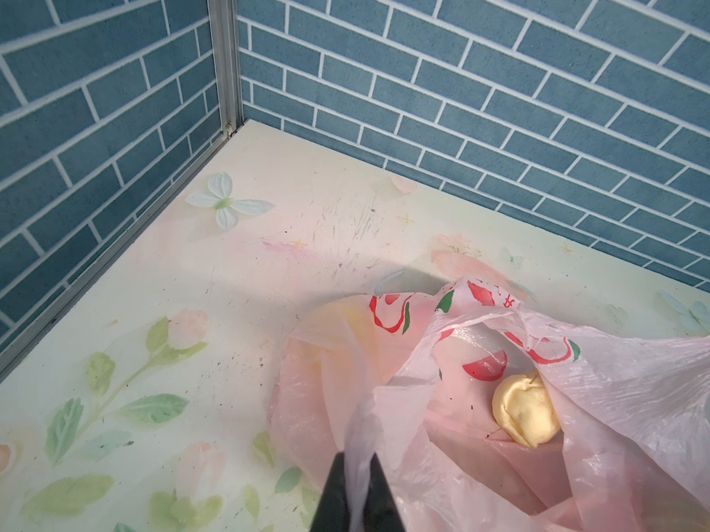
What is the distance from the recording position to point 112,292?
1.077ft

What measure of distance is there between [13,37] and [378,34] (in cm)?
42.2

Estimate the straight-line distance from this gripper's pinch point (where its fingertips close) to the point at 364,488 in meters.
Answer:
0.02

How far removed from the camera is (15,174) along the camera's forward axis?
0.28m

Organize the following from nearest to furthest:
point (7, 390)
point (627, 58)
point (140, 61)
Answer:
1. point (7, 390)
2. point (140, 61)
3. point (627, 58)

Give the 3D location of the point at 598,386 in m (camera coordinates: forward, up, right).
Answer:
(0.264, -0.103, 0.222)

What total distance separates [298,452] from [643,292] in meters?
0.68

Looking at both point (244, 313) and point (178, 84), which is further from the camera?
point (178, 84)

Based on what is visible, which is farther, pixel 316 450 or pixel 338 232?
pixel 338 232

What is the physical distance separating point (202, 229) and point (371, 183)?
300 mm

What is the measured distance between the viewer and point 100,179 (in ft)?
1.22

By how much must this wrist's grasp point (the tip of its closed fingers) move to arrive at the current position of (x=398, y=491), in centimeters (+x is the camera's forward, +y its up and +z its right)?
(8.6, -7.3, 2.8)

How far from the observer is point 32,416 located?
0.24m

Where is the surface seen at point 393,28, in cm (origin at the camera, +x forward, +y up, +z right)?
(48.1, 33.5, 5.8)

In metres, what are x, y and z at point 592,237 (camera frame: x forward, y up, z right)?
(0.636, 0.053, 0.499)

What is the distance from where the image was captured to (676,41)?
0.42m

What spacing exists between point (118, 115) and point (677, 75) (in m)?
0.74

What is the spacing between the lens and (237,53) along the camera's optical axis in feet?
1.80

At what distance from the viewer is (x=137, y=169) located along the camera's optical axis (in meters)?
0.43

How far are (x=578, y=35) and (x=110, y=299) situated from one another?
0.67m

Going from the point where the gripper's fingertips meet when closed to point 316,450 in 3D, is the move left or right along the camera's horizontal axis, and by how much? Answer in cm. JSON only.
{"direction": "left", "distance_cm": 3.6}

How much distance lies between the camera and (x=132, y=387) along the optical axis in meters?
0.28

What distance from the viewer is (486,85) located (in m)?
0.50

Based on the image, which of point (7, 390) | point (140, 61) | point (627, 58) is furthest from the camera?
point (627, 58)

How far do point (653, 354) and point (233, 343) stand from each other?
397mm

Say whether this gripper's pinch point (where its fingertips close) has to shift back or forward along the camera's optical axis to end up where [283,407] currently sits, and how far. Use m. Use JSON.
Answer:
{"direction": "forward", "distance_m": 0.202}
